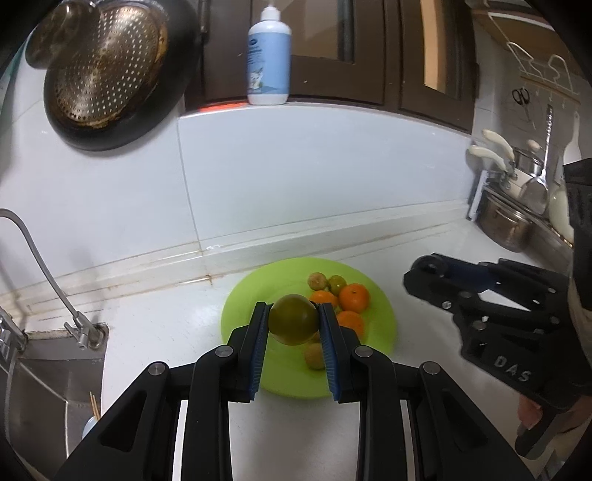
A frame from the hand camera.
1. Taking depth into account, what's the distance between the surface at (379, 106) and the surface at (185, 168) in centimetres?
37.2
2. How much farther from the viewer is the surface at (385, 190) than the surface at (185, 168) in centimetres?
13.8
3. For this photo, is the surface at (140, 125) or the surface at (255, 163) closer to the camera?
surface at (140, 125)
